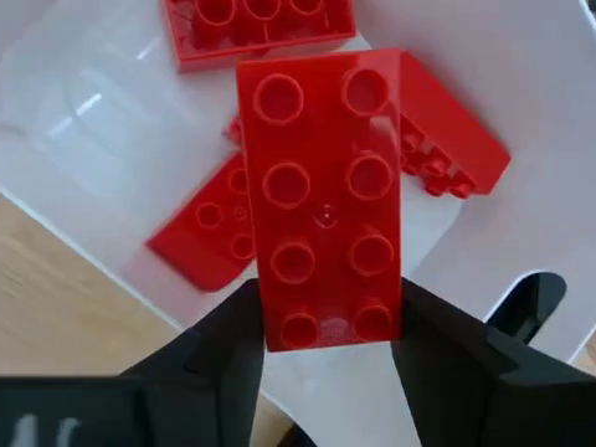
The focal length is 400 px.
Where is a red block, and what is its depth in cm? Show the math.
Pixel: (318, 101)
Opposite edges: (317, 58), (342, 345)
Size in the image = sqrt((342 - 317)^2 + (345 - 58)^2) = 288 px
Actual size: about 6.1 cm
Distance from the camera = focal length * actual size / size in the image = 400 * 6.1 / 288 = 8.5 cm
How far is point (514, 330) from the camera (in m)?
0.15
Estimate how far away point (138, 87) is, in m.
0.14
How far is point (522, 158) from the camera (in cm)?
14.7
